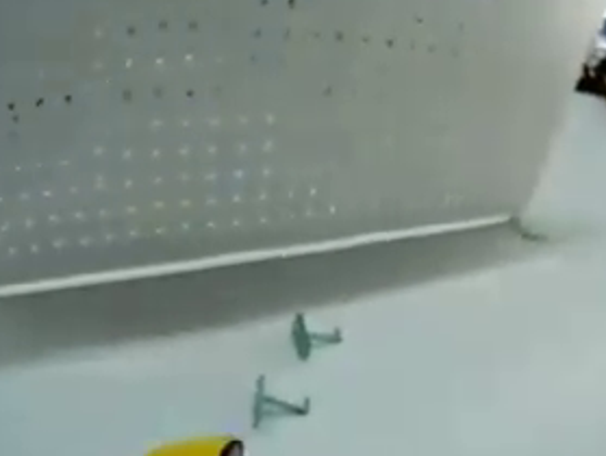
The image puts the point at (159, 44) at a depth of thirty-three centimetres.
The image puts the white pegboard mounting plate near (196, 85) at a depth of thirty-six centimetres.
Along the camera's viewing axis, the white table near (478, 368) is thirty-eight centimetres out.
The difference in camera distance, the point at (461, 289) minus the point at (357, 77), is six centimetres.
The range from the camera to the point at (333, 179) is forty-seven centimetres.
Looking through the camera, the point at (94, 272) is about forty-two centimetres away.
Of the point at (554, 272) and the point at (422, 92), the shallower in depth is the point at (422, 92).
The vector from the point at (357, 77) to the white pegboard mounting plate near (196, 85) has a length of fifteen centimetres.
